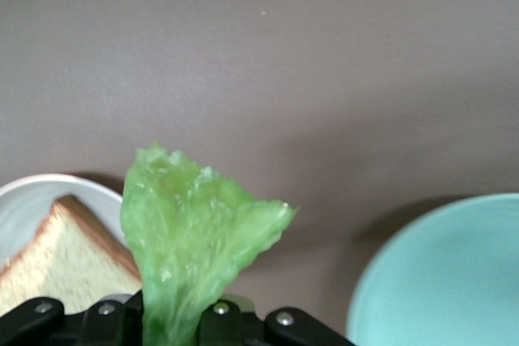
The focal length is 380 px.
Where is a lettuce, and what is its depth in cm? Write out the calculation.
Location: (192, 226)
Opposite edges: (143, 331), (220, 174)
Size in pixels = √((220 - 143)² + (331 - 174)²) = 175 px
Actual size ≈ 5.8 cm
Distance = focal length · actual size / size in pixels = 380 · 5.8 / 175 = 12.6 cm
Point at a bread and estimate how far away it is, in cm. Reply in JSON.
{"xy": [73, 262], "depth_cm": 28.2}
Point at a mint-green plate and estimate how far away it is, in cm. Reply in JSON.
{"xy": [440, 308], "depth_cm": 25.4}
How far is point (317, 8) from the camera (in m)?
0.257
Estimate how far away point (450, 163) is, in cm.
25.0
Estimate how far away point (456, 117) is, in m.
0.247
